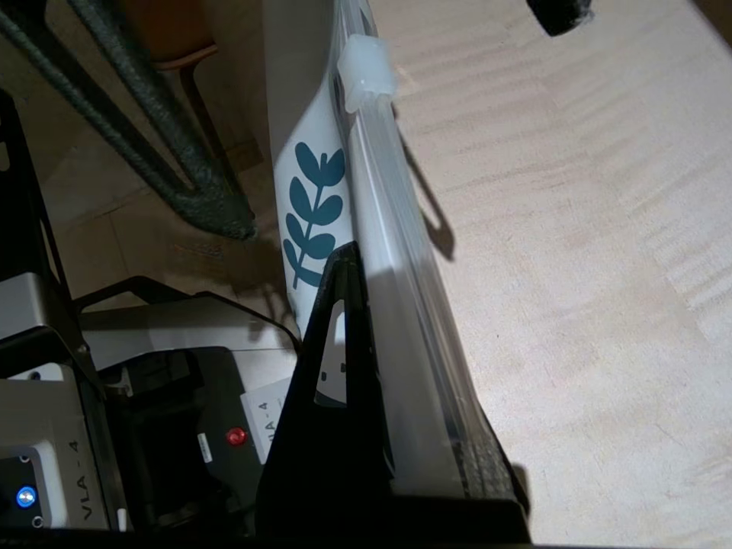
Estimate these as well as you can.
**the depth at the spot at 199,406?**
702 mm

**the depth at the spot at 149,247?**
1024 mm

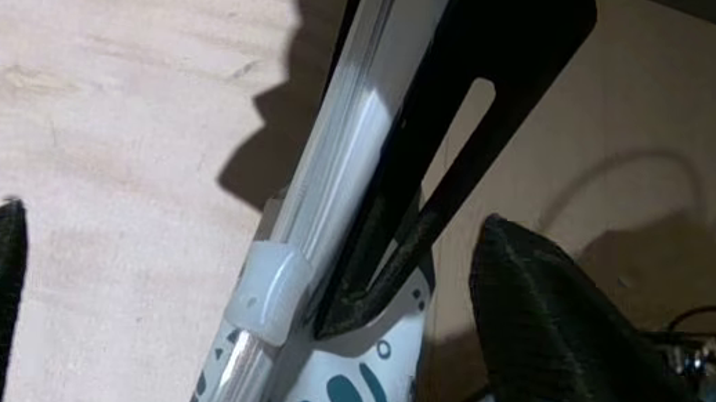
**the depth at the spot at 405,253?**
158 mm

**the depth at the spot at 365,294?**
158 mm

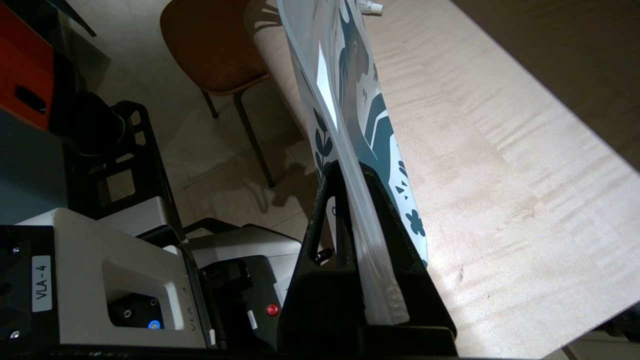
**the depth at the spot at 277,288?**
739 mm

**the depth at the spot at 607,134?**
273 mm

